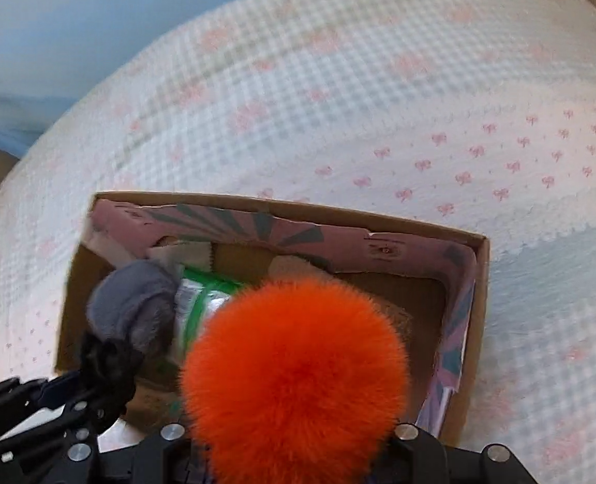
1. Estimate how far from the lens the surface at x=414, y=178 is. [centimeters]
27.2 cm
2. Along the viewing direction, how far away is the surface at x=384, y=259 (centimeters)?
21.5 cm
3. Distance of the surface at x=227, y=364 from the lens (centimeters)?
7.5 cm
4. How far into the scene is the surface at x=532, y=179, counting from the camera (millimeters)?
237 mm
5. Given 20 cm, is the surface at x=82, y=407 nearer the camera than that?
yes
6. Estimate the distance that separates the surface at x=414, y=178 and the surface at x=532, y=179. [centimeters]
11.9 cm
